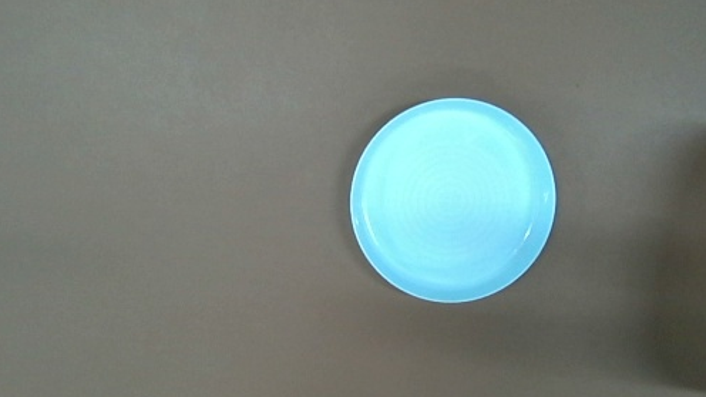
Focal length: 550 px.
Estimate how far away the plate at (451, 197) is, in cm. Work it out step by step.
Actual size ≈ 18.6 cm
Opposite edges: (350, 200), (555, 200)
Size in the image = 555 - 350 = 205 px
Distance from the camera = focal length × actual size / size in the image = 550 × 18.6 / 205 = 49.9 cm
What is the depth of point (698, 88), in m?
0.503
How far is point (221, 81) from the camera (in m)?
0.501
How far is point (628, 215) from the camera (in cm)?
52.0
